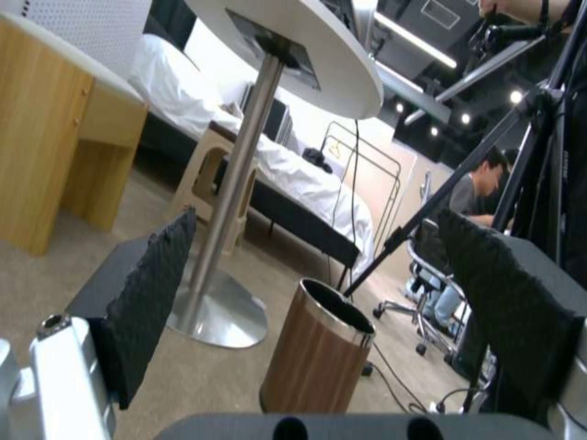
Depth estimate for the spot at pixel [282, 164], please. Report lengths in metres. Answer in a sentence.
The depth is 2.03m.
From this vantage point, how far off is the spot at pixel [430, 266], in metres? Tell me briefly.
Depth: 2.10m.
What's the spatial distance between the spot at pixel [430, 266] and the spot at pixel [282, 164], in metres? Tell me briefly.
approx 1.17m
What depth does the camera see the spot at pixel [388, 319] at, in metres? Answer in a sentence.
That's 2.35m.
Depth check: which is nearer the camera, the spot at pixel [90, 180] or the spot at pixel [181, 138]? Answer in a sentence.
The nearer one is the spot at pixel [90, 180].
Can you estimate how far the spot at pixel [162, 79] is from the spot at pixel [90, 180], in metres? Answer in a sentence.
It's about 1.26m.
Is the spot at pixel [162, 79] more distant from the camera than 4.1m?
no
How far away does the spot at pixel [515, 187] sit from the point where this was shot, in metres? Tell me briefly.
About 0.72m.
